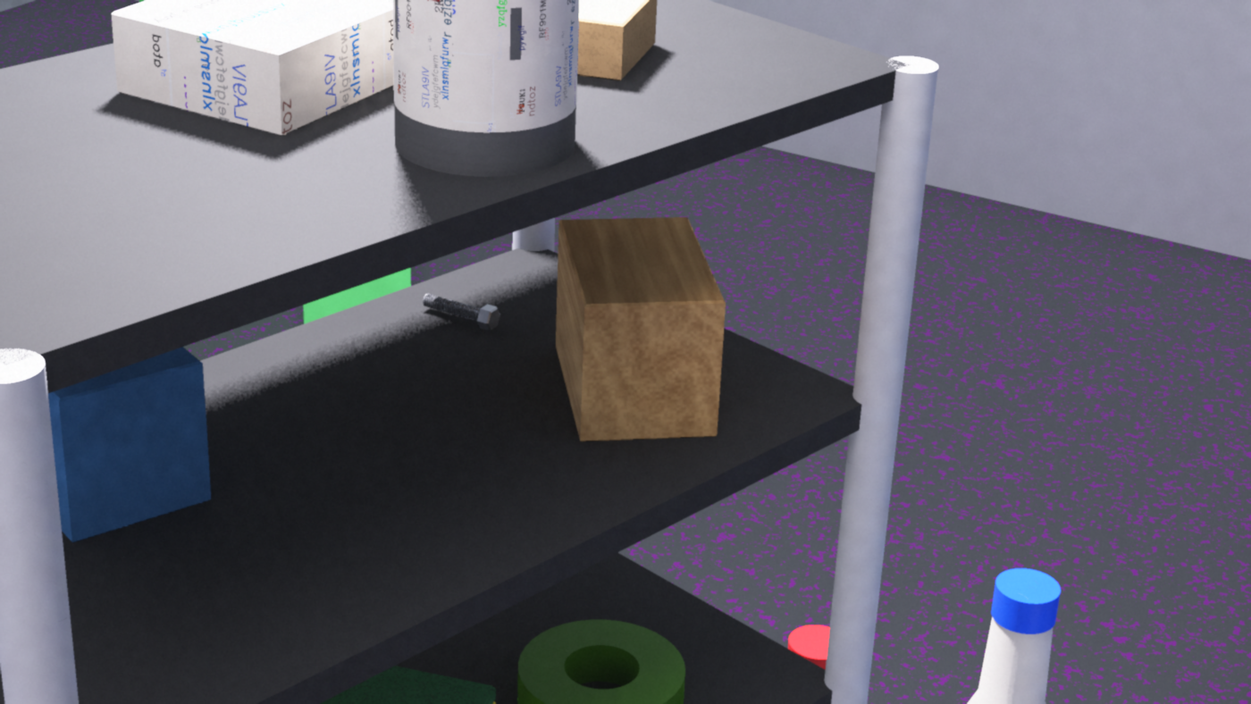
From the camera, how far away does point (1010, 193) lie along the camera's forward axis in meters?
4.054

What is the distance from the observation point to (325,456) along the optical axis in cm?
77.1

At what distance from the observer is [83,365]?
54.1cm

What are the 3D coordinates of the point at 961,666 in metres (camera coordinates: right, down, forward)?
(0.432, 0.406, 2.636)

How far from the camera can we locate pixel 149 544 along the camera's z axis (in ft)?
2.335

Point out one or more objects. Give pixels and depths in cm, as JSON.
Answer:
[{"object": "bolt", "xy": [477, 314], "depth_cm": 87.2}]

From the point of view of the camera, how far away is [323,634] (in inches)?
26.26

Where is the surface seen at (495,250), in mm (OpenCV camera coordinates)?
(-239, -186, 3760)

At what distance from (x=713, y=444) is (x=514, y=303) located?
14.7 cm

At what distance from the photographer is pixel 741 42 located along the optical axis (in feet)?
2.576

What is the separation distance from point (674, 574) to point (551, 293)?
1.927m

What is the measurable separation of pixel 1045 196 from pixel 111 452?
11.410 ft

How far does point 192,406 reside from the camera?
71.8 cm

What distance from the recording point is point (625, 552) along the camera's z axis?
285.0cm

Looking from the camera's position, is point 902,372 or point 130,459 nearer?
point 130,459

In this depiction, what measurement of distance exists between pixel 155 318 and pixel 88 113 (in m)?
0.163

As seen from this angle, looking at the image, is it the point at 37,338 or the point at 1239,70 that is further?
the point at 1239,70

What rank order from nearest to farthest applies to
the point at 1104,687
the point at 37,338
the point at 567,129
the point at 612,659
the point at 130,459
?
the point at 37,338 < the point at 567,129 < the point at 130,459 < the point at 612,659 < the point at 1104,687
